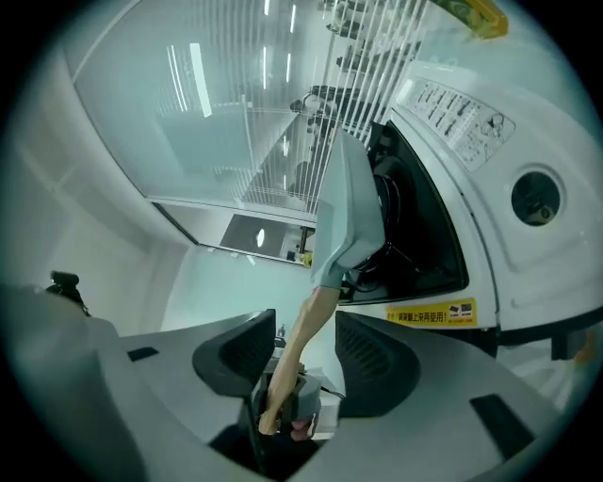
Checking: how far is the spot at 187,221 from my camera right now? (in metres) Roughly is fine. 1.37
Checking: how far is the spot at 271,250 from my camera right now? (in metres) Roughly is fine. 2.04
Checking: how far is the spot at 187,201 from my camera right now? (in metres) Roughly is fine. 0.78
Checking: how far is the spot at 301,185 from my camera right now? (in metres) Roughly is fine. 0.64
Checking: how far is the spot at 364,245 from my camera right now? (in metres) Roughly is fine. 0.09
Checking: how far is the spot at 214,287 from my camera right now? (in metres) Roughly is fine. 1.44
